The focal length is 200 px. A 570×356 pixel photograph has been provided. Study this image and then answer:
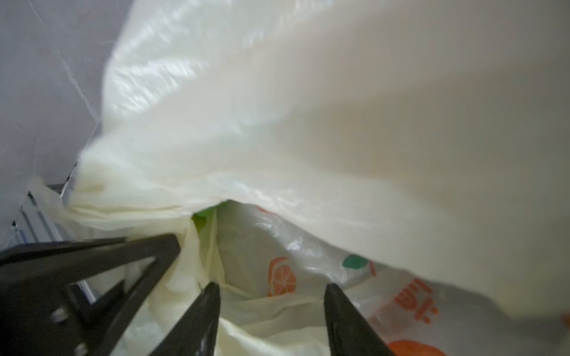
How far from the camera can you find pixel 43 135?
0.34 meters

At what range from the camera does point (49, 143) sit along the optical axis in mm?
349

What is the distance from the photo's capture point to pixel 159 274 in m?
0.14

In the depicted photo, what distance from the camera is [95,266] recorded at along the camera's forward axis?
109 mm

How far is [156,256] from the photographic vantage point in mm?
130

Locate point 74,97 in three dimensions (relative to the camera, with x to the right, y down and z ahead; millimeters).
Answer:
(-345, -132, 347)

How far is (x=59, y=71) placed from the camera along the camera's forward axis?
12.64 inches

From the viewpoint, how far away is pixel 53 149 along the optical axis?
14.00 inches

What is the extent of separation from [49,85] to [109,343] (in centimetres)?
41.1

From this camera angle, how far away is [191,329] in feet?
0.21

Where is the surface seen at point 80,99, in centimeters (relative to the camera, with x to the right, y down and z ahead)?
(-34.1, -13.1, 35.3)

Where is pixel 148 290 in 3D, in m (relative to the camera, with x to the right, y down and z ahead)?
(-0.083, 0.070, 0.132)

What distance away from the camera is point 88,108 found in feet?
1.20

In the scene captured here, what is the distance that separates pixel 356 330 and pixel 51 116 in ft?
1.66
